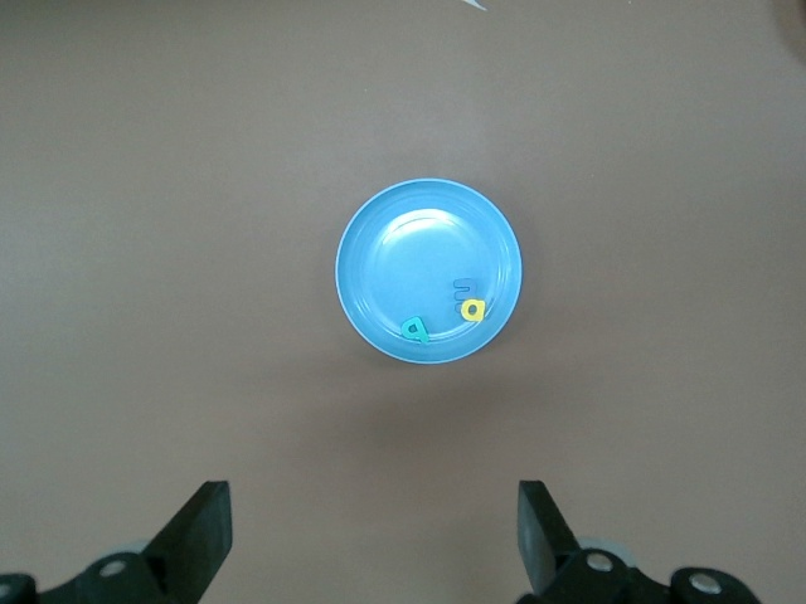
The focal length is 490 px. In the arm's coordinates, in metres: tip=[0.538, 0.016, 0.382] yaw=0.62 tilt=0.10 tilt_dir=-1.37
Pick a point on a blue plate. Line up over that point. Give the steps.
Blue plate: pixel (430, 254)
Spot straight below the gripper: (411, 302)
Error right in the image ≈ 0.021 m
Error up in the image ≈ 0.053 m
Image right, in the arm's axes = (cos(yaw), sin(yaw)) = (cos(0.62), sin(0.62)) = (0.814, 0.581)
Image up, in the arm's axes = (-sin(yaw), cos(yaw)) = (-0.581, 0.814)
Move = error right × image right + error up × image up = 0.021 × (0.814, 0.581) + 0.053 × (-0.581, 0.814) = (-0.014, 0.055) m
Goal = tip + move = (0.538, 0.016) + (-0.014, 0.055) = (0.524, 0.071) m
Length of the move = √((-0.014)² + 0.055²) = 0.057 m
Lined up before the move (within 0.02 m)? 0.057 ≥ 0.02, so no
